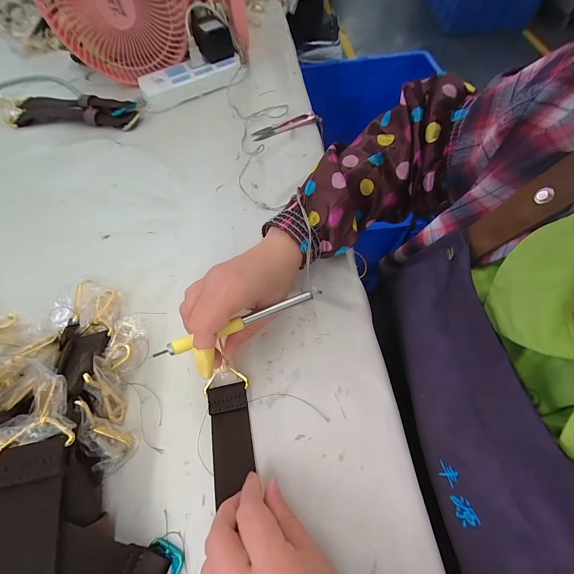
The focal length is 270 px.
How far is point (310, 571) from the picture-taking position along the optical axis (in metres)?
0.145

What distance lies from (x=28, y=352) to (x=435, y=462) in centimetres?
36.1

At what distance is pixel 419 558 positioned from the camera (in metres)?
0.197

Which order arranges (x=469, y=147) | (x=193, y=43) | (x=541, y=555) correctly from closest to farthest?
(x=541, y=555) → (x=469, y=147) → (x=193, y=43)

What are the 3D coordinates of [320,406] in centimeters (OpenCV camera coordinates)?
(3.1, 11.0, 25.0)

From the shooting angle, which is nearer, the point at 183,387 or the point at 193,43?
the point at 183,387

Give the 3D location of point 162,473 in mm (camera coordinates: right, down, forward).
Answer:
(-107, 160, 233)

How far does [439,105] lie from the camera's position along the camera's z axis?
0.257 m

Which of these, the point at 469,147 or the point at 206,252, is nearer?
the point at 469,147

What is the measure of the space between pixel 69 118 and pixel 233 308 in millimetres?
548

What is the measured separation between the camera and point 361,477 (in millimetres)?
223

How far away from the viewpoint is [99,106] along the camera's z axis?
1.562ft

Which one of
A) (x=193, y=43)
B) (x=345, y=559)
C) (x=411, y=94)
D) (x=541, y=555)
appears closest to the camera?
(x=541, y=555)

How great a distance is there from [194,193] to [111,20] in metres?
0.373

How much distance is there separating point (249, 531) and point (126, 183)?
17.57 inches

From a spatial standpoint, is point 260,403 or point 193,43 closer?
point 260,403

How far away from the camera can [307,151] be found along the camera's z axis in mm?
407

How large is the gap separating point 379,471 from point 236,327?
16.7 centimetres

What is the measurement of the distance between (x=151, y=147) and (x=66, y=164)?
0.131 m

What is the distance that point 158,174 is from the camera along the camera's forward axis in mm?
410

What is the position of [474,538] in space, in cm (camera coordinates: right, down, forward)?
(12.6, 16.9, 18.2)

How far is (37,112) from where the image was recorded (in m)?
0.503

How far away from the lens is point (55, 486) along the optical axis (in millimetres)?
183
